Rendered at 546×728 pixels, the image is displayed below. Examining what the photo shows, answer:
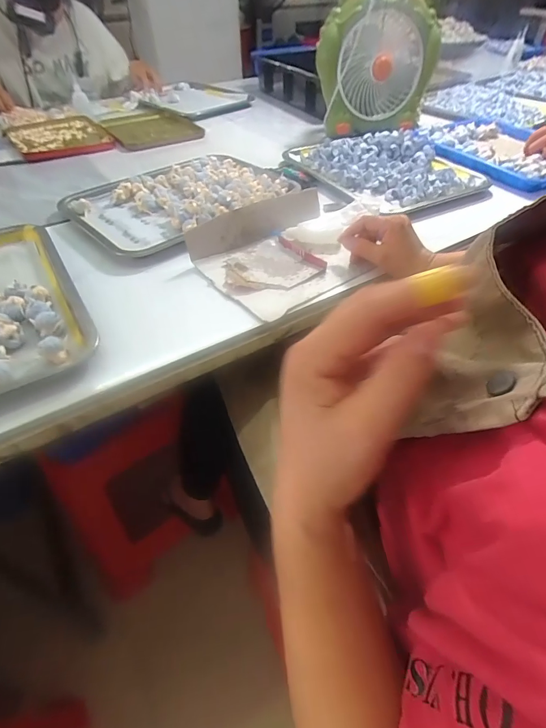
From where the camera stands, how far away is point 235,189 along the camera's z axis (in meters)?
0.669

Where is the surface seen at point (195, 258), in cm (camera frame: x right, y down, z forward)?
(-10.6, -14.4, 53.5)

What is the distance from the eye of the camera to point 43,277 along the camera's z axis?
0.504 metres

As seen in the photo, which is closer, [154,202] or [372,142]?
[154,202]

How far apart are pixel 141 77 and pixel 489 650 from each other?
2.104 meters

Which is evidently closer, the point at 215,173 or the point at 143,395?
the point at 143,395

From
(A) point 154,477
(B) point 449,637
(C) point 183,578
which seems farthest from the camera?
(C) point 183,578

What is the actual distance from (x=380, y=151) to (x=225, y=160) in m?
0.310

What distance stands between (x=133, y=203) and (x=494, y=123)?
0.851m

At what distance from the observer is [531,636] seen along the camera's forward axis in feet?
0.373

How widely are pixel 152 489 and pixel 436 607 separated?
0.706 metres

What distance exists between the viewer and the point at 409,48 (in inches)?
33.85

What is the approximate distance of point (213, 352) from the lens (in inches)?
16.86

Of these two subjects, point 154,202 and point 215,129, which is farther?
point 215,129

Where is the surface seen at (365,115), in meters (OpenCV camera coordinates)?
(0.215, -0.575, 0.902)

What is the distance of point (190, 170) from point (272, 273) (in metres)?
0.355

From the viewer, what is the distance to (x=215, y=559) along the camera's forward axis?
1.099 meters

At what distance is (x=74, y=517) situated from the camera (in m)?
0.813

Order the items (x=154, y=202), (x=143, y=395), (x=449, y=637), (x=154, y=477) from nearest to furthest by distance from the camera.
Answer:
(x=449, y=637) < (x=143, y=395) < (x=154, y=202) < (x=154, y=477)

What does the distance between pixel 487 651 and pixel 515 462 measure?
0.064m

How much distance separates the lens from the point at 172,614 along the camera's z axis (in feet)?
3.278

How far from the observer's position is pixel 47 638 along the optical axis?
880mm

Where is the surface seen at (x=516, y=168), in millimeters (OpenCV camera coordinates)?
(450, -361, 721)
